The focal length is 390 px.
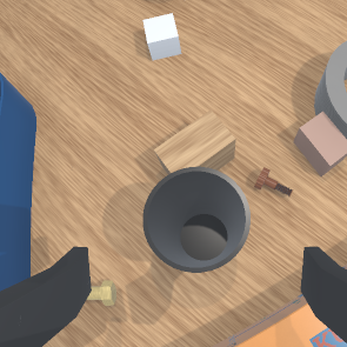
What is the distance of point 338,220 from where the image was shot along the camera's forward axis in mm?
316

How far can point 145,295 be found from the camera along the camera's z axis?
1.049ft

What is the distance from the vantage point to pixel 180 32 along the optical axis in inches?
15.34

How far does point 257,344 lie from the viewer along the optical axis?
0.790ft

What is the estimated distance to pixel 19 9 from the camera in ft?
1.416

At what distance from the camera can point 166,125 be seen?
1.185ft

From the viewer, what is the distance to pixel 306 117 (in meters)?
0.346
